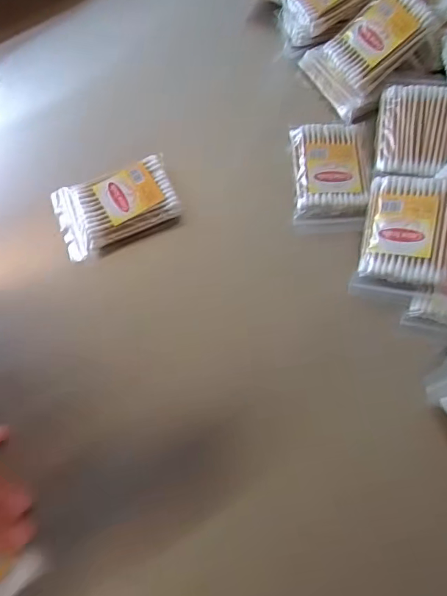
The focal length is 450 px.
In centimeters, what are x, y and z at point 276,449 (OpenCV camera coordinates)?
(8.1, 23.6, 72.7)

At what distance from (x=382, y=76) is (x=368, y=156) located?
0.064 metres

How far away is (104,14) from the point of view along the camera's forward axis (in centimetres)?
67.1

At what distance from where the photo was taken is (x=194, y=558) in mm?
638

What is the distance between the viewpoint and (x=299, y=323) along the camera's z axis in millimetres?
742

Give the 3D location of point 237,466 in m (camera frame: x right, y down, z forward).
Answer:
(0.021, 0.258, 0.715)

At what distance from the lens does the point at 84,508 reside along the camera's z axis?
2.061ft

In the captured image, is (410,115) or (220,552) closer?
(410,115)

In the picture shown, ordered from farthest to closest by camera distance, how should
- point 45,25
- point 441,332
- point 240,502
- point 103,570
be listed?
point 240,502
point 103,570
point 45,25
point 441,332

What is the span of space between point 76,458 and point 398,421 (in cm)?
48.1

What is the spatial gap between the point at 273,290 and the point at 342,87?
39.4cm

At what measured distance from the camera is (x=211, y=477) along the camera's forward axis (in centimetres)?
70.3

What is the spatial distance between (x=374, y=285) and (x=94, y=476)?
50.6cm

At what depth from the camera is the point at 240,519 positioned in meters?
0.678

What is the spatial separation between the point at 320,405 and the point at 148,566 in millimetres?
337

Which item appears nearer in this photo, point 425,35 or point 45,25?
point 425,35

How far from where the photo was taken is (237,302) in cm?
73.5

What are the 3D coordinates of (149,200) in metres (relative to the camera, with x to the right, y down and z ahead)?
(-0.056, -0.073, 0.333)

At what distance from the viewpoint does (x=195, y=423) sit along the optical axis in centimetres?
72.4

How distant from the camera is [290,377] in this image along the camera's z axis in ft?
2.466

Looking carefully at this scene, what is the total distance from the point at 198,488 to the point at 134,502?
0.096 meters

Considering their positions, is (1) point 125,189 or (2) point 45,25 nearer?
(1) point 125,189

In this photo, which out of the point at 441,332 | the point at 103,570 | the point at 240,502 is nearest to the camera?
the point at 441,332
